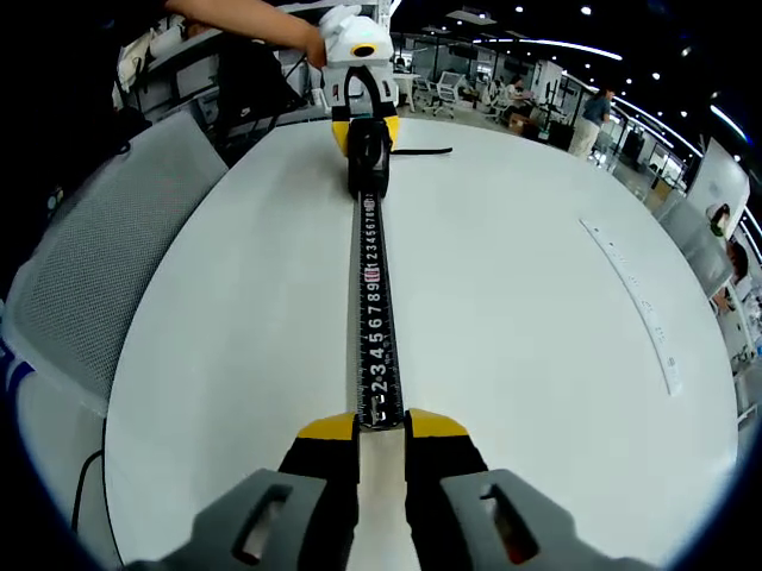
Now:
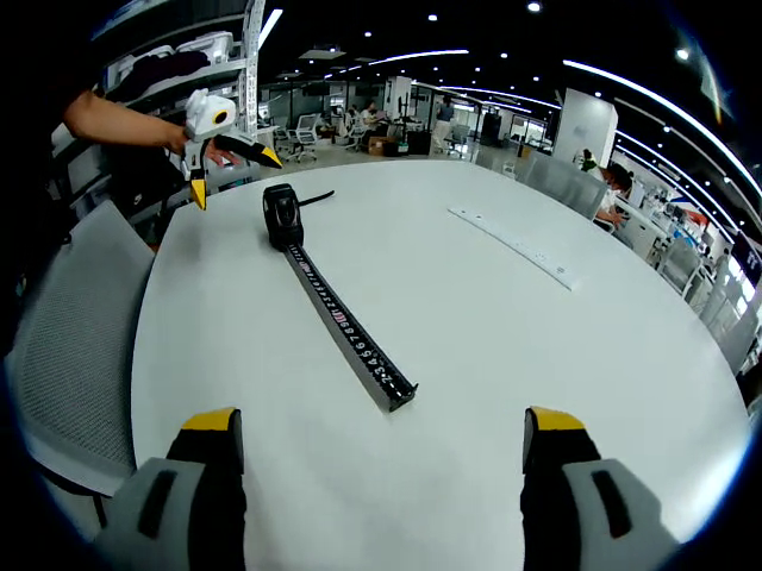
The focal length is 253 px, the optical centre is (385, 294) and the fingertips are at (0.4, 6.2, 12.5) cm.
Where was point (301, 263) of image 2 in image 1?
[368, 214]
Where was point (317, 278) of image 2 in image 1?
[376, 231]
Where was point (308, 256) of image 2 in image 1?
[381, 209]
